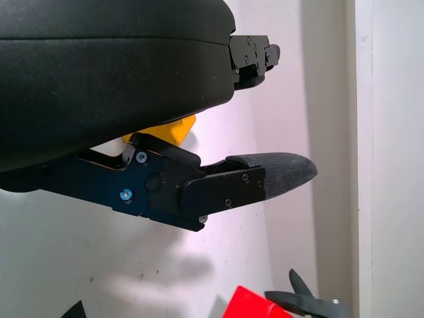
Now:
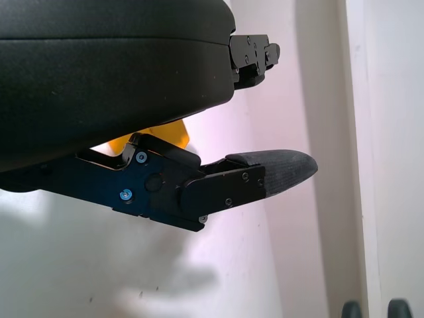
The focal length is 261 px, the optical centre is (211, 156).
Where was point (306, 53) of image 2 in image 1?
[315, 41]
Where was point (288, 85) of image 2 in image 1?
[295, 73]
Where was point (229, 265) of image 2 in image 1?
[228, 252]
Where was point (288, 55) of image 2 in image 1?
[297, 42]
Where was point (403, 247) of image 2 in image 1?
[401, 240]
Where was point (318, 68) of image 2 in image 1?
[327, 57]
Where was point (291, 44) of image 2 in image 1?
[300, 30]
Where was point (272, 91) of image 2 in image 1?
[278, 78]
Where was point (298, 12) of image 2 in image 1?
out of view
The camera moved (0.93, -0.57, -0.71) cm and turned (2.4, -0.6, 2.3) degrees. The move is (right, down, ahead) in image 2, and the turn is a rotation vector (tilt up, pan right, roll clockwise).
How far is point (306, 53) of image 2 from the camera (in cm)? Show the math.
Same point in image 1: (315, 41)
Lens distortion: small
Corrected for the turn = (315, 41) rotated by (-2.4, 0.6, -2.3) degrees = (312, 49)
Shift in x = 312 - 306 = 6 px, too small to triangulate
Estimated depth ~ 48.2 cm
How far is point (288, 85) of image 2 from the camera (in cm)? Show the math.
Same point in image 1: (295, 73)
Lens distortion: small
Corrected for the turn = (295, 73) rotated by (-2.4, 0.6, -2.3) degrees = (294, 81)
Shift in x = 294 - 288 = 6 px, too small to triangulate
Estimated depth ~ 50.5 cm
